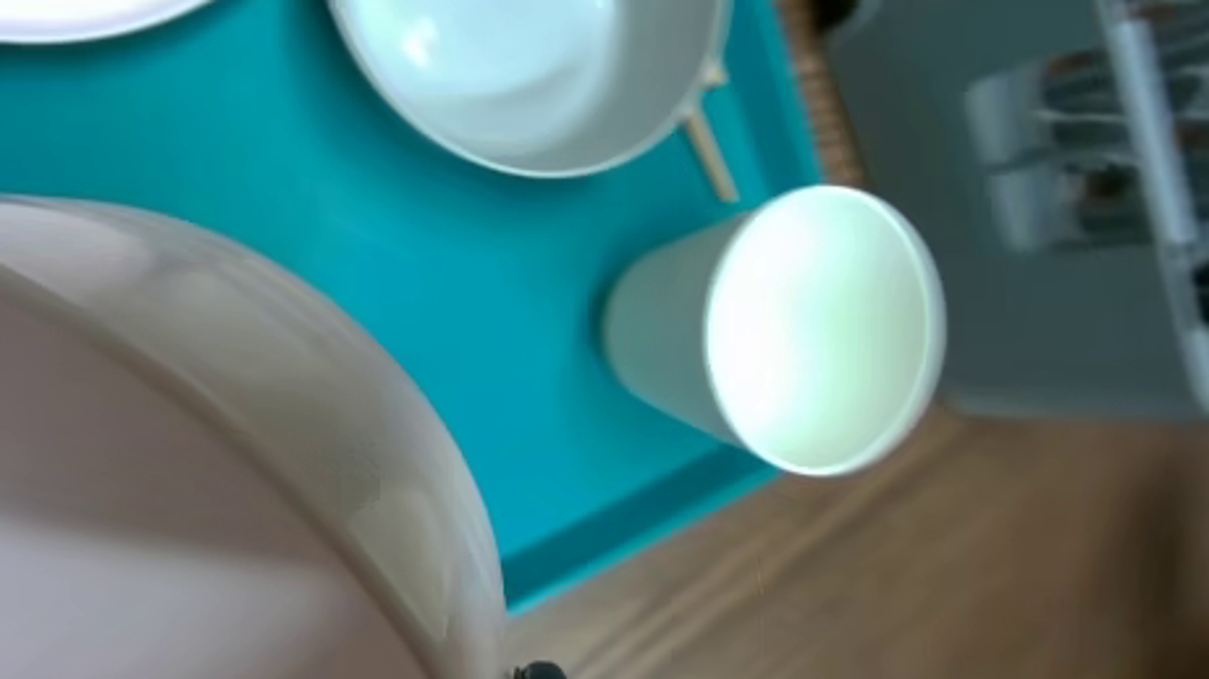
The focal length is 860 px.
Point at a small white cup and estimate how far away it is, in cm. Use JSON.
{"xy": [774, 318], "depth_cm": 27.4}
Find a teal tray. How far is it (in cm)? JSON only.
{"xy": [208, 119], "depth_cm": 25.4}
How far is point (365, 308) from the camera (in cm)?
27.3
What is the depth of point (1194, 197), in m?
0.367
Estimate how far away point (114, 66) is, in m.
0.245
